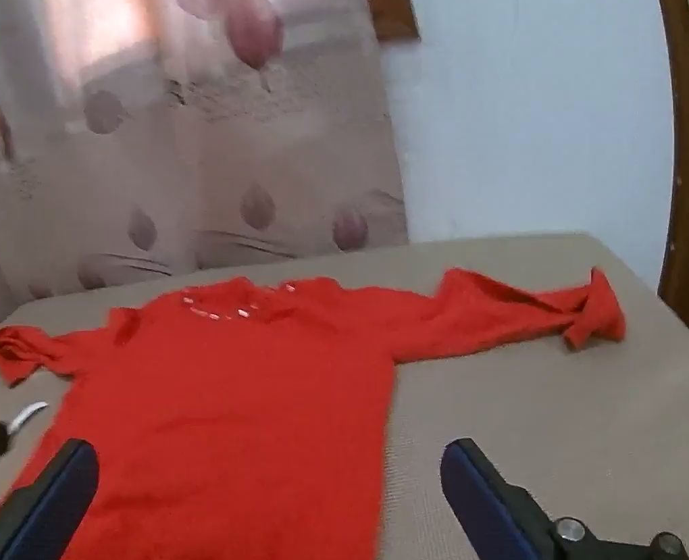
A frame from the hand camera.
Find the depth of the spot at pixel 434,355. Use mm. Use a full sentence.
From where the picture was taken, the spot at pixel 434,355 is about 412 millimetres away.
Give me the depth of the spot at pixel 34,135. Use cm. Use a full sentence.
In this image, the depth of the spot at pixel 34,135 is roughly 57.1 centimetres.
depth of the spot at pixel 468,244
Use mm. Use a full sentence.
The spot at pixel 468,244 has a depth from the camera of 658 millimetres.
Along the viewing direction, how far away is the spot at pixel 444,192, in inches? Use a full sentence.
The camera sees the spot at pixel 444,192 at a depth of 25.5 inches.
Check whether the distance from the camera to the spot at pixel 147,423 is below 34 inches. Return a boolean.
True
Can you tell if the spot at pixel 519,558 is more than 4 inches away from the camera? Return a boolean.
False
